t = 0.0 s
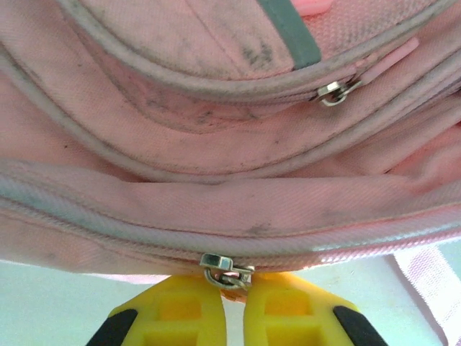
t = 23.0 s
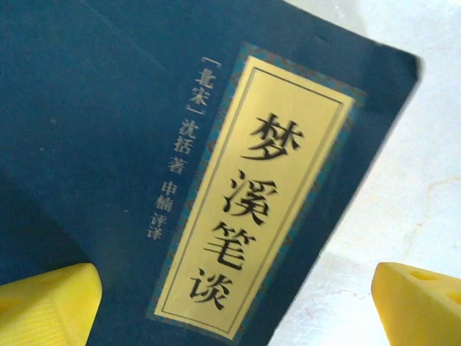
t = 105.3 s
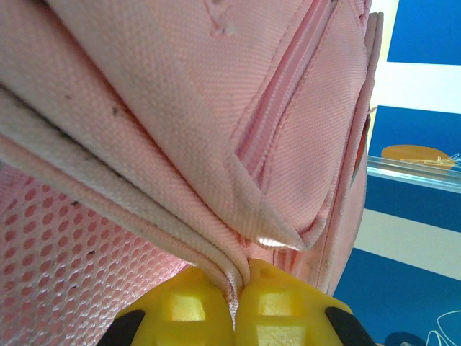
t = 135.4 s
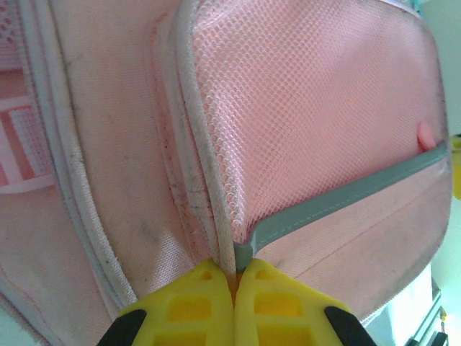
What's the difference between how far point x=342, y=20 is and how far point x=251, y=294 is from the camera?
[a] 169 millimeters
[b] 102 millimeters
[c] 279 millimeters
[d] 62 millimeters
[d]

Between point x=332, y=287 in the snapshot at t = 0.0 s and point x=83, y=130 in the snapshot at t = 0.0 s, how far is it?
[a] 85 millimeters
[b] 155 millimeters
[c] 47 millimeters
[b]

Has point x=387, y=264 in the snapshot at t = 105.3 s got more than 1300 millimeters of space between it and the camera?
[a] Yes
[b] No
[b]

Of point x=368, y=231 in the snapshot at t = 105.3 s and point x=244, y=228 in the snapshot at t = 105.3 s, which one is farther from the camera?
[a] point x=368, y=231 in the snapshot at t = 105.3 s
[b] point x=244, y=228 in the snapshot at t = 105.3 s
[a]

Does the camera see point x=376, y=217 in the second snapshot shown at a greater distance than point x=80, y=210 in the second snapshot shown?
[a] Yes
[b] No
[a]

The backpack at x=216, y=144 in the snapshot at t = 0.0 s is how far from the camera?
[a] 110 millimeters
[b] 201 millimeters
[a]

